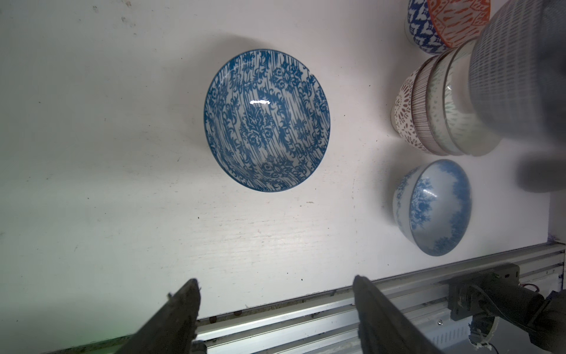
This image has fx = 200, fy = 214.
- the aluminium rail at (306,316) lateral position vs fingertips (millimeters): right 35
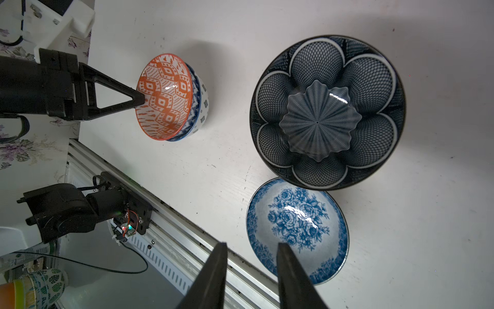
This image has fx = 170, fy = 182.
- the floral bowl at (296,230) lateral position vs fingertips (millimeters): right 67
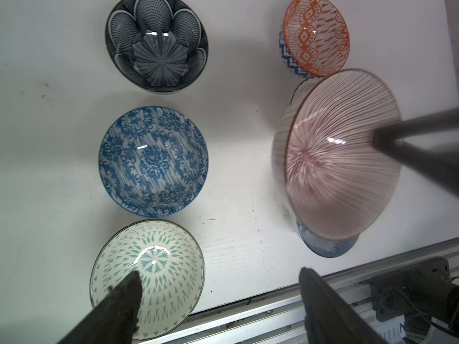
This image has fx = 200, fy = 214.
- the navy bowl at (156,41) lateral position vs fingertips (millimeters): left 91
